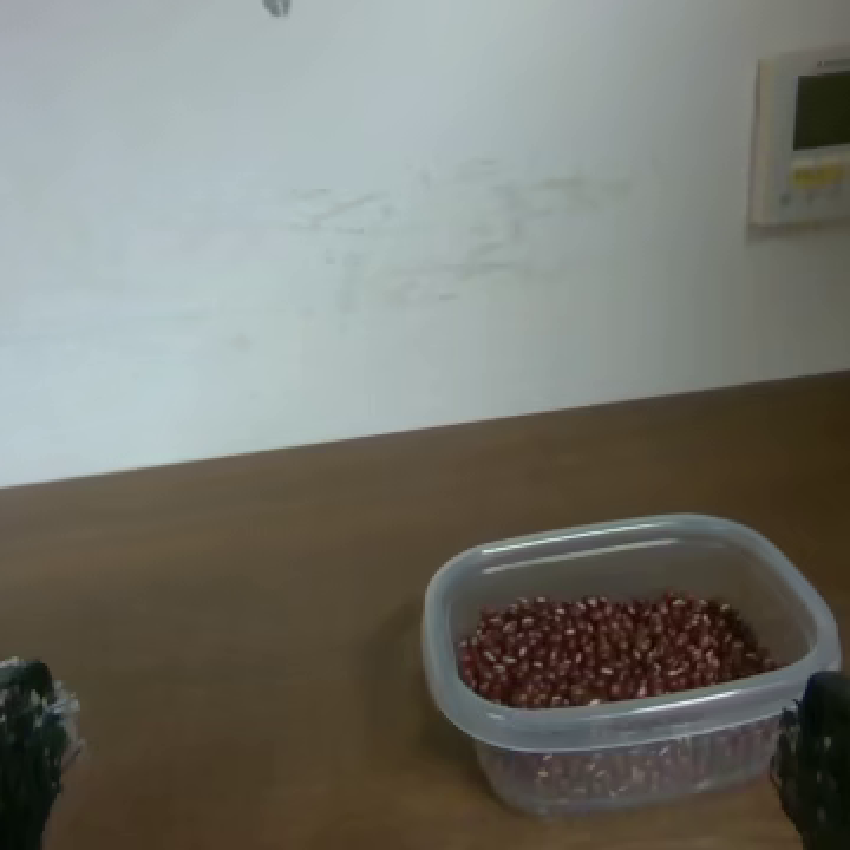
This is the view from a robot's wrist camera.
Input: Along the approach axis, how far is the bowl near (624, 754) ahead of the jaws (centimeters)? Just the number.
Output: 14.1
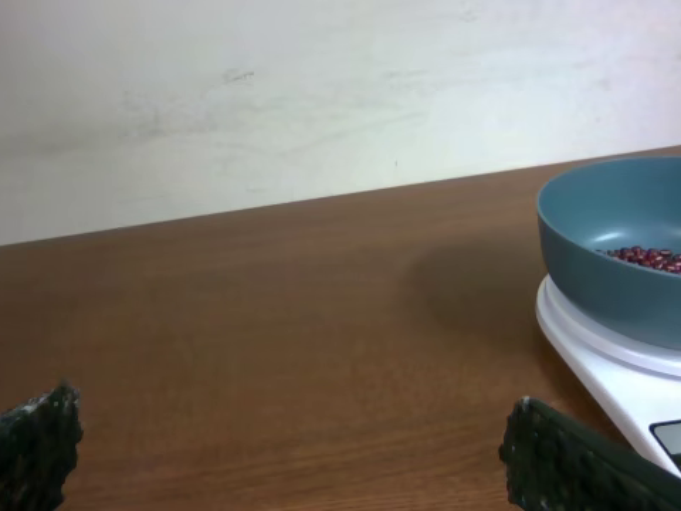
Input: Along the approach axis, how far is the blue bowl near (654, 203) ahead of the jaws (centimeters)? Just the number.
Output: 26.2
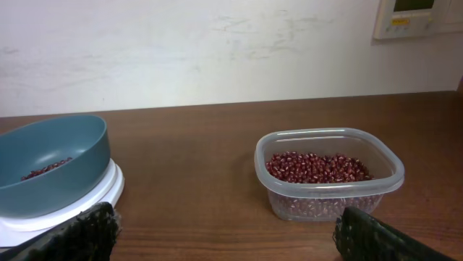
Input: Along the approach axis, how far is the scale near (19, 229) ahead of the jaws (centimeters)? Just the number.
Output: 12.5
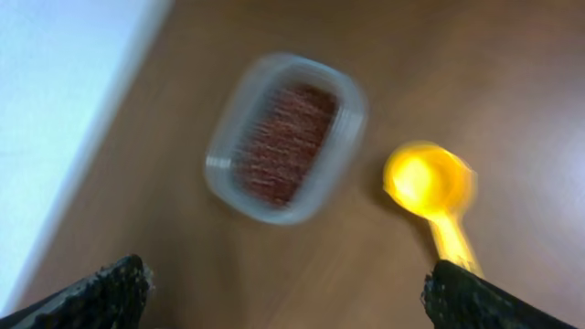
Input: Along the approach axis, how far is the yellow scoop ahead of the jaws (centimeters)? Just the number.
Output: 19.5
